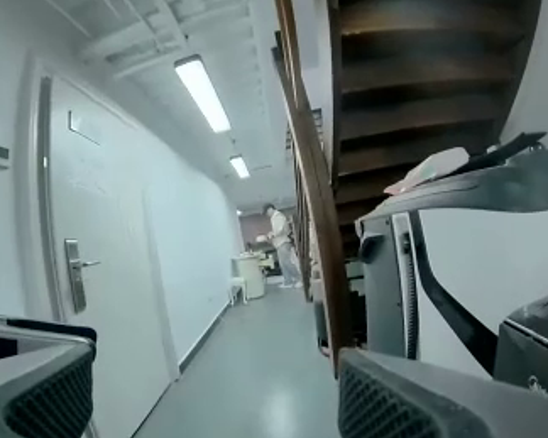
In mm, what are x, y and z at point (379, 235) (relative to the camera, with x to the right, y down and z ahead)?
(339, 52, 819)

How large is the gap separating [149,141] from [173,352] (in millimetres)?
1787

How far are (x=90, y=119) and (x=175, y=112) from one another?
58.85 inches

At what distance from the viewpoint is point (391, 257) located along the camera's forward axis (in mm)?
762

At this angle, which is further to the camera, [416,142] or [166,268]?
[166,268]

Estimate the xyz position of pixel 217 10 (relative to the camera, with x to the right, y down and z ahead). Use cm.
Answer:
(-27.4, -124.3, 126.5)

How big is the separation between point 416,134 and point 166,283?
80.31 inches

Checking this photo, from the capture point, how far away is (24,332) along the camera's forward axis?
127 millimetres

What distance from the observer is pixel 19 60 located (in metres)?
0.696

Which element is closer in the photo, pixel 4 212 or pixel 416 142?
pixel 4 212

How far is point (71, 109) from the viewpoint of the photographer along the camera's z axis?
3.394 feet

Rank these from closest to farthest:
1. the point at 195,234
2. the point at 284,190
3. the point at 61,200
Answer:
the point at 61,200, the point at 195,234, the point at 284,190

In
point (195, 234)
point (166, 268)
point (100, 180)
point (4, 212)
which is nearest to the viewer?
point (4, 212)

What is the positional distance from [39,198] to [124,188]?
707mm

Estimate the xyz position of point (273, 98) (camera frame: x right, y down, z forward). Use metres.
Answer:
(0.025, -1.296, 2.667)

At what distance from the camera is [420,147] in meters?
1.581

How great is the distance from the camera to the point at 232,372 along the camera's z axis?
1.788 meters

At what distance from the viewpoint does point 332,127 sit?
4.366 ft

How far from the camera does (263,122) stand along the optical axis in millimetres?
3283

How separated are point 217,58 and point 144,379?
2.502 m

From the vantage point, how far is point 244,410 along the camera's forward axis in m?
1.302

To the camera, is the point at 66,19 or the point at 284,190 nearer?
the point at 66,19

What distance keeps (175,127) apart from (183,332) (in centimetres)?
224.1
